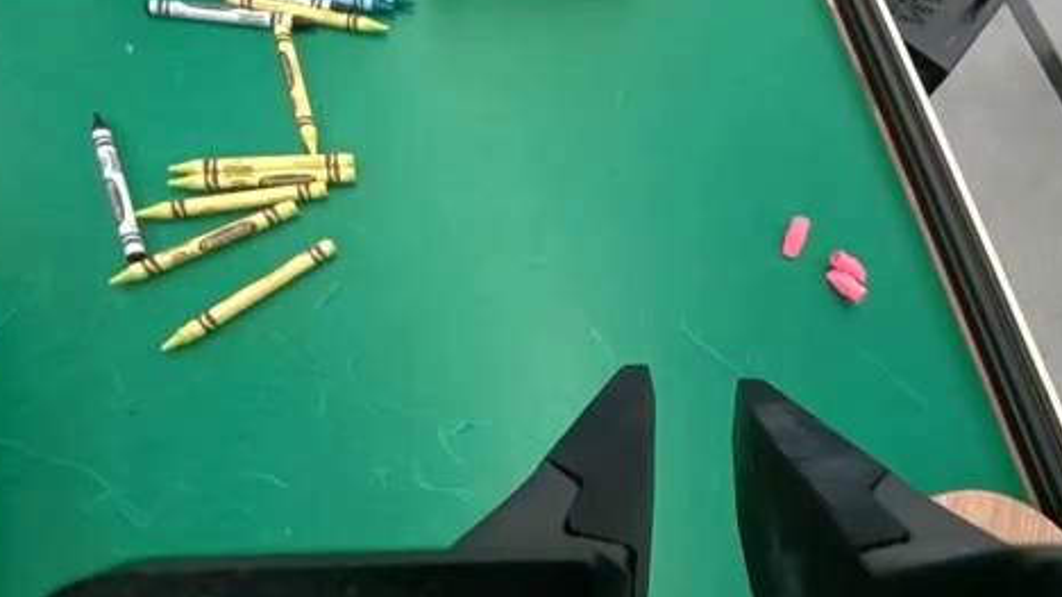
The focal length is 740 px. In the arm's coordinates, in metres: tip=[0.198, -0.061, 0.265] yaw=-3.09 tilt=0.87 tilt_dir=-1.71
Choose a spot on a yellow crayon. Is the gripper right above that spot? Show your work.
Yellow crayon: pixel (198, 328)
Where the gripper would land: (533, 573)
Error right in the image: about -0.168 m
Error up in the image: about 0.106 m
Image right, in the arm's axes = (cos(yaw), sin(yaw)) = (cos(-3.09), sin(-3.09)) = (-0.999, -0.052)
Image up, in the arm's axes = (-sin(yaw), cos(yaw)) = (0.052, -0.999)
Move = error right * image right + error up * image up = -0.168 * (-0.999, -0.052) + 0.106 * (0.052, -0.999) = (0.173, -0.097) m
Goal = tip + move = (0.198, -0.061) + (0.173, -0.097) = (0.371, -0.158) m
Length of the move = sqrt(0.173^2 + (-0.097)^2) = 0.198 m
Lined up (within 0.02 m)? 0.198 >= 0.02, so no
